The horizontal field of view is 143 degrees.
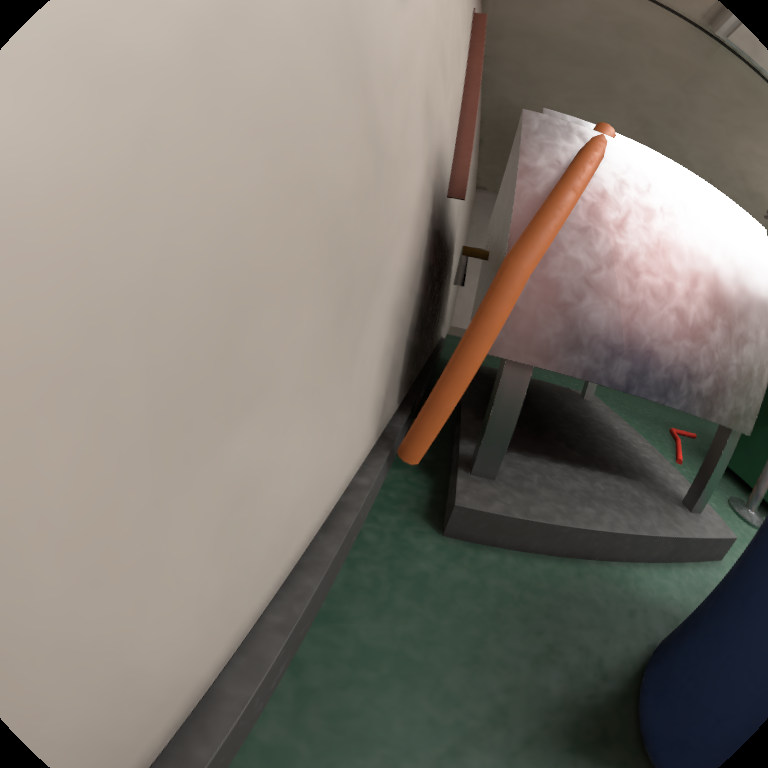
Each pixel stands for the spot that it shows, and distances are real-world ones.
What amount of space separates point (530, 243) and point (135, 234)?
663 mm

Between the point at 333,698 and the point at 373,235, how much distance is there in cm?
75.4

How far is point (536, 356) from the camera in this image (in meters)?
0.721

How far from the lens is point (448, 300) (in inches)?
120.13

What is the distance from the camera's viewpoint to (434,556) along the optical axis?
68.5 cm

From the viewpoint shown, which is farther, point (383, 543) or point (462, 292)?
point (462, 292)

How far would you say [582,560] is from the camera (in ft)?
2.199

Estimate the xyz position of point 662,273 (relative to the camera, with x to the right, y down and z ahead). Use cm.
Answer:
(76.4, -30.3, 55.6)

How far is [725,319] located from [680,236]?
1.013ft

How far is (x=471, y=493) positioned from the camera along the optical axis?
0.776 m

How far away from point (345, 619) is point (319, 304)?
1.891 feet

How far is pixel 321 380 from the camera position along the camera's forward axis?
37.5 cm

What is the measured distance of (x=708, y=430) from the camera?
2394 mm

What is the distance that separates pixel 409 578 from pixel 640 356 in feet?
2.733

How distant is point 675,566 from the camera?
57.3 cm

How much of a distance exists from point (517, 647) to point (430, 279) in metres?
1.245

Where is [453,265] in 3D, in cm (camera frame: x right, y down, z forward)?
(64.1, -109.2, 263.7)

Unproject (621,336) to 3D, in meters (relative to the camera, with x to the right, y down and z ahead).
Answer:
(0.633, -0.127, 0.641)

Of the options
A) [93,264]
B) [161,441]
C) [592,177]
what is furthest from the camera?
[592,177]

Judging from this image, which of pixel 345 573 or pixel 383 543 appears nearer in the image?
pixel 345 573

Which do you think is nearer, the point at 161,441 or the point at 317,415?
the point at 161,441

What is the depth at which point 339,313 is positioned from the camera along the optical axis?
378 millimetres

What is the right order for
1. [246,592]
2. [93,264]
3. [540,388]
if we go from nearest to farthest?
[93,264] < [246,592] < [540,388]
